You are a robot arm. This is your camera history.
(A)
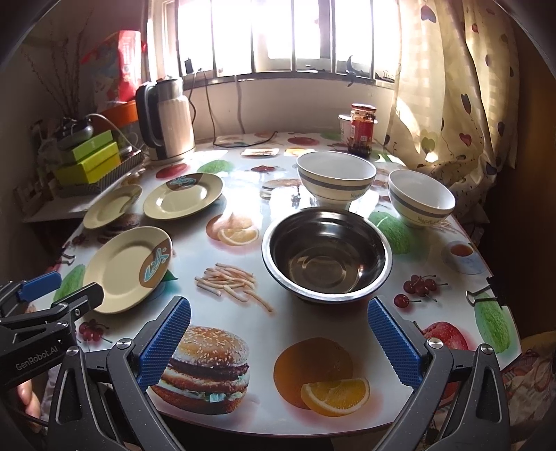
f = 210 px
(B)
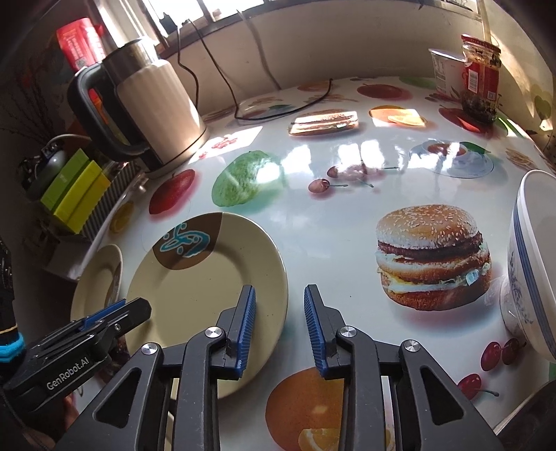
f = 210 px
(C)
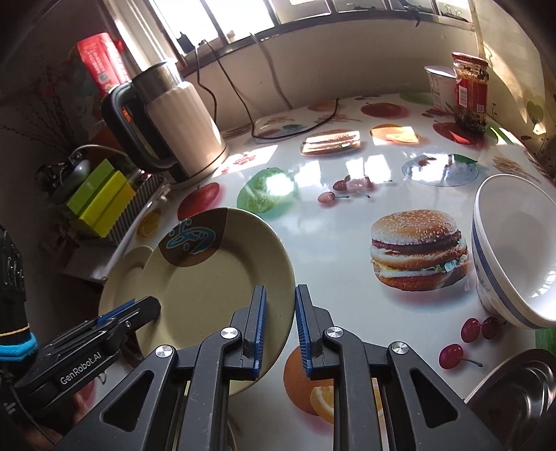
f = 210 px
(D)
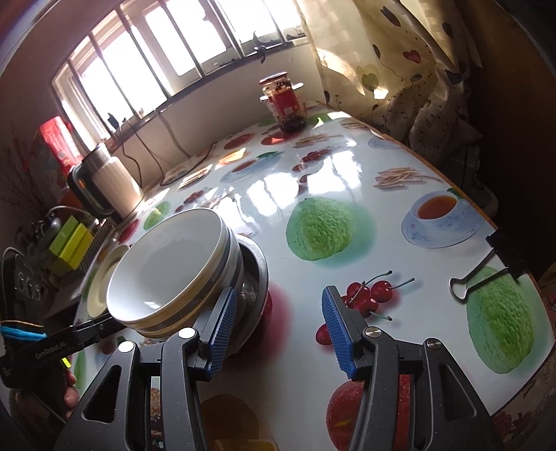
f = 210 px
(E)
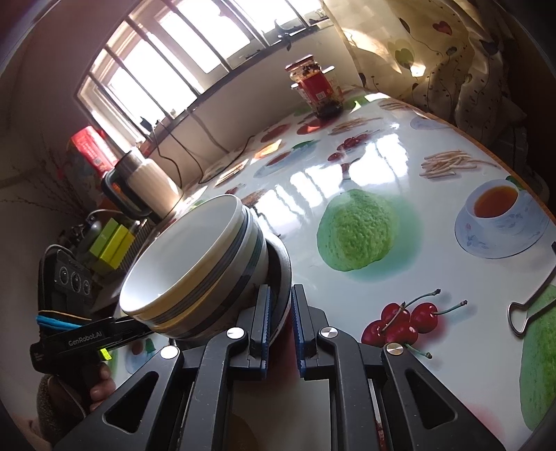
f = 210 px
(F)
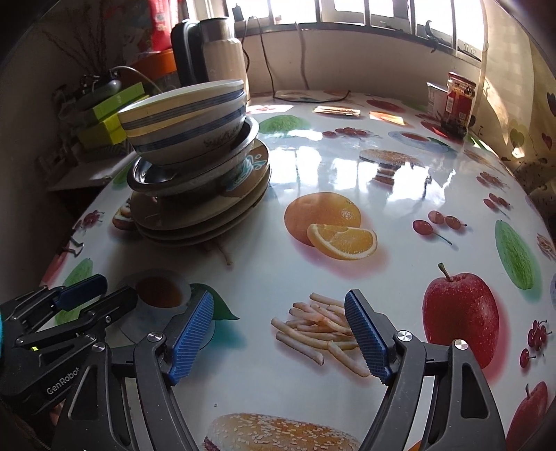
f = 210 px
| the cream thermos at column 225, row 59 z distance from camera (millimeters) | 311 |
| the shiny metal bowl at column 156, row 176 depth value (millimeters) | 173 |
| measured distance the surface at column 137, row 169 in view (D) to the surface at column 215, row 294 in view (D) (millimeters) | 792 |
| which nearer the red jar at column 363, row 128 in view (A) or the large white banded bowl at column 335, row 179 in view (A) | large white banded bowl |
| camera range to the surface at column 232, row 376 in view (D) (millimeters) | 143 |
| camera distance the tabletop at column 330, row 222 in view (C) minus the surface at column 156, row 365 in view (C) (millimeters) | 150 |
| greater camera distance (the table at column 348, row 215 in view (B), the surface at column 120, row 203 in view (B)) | surface at column 120, row 203 in view (B) |
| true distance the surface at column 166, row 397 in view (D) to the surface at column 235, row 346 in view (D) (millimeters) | 88 |
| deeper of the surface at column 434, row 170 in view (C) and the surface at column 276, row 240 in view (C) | surface at column 434, row 170 in view (C) |
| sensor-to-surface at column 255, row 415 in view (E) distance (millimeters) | 109 |
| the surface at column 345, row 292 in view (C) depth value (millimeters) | 158 |
